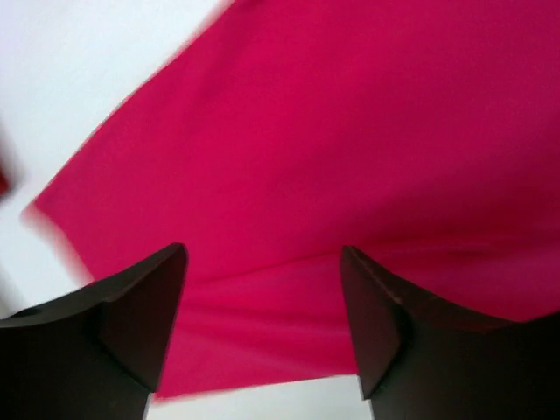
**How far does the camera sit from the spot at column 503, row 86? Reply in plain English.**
The distance from the camera to the spot at column 503, row 86 comes out to 7.4 inches.

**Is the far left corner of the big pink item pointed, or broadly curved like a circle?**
Pointed

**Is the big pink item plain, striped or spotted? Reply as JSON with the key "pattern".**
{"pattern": "plain"}

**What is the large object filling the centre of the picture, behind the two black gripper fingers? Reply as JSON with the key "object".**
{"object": "cloth"}

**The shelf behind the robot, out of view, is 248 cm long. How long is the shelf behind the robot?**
248 cm

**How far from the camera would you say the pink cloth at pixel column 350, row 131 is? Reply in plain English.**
Relative to the camera, the pink cloth at pixel column 350, row 131 sits at a depth of 8.9 inches.

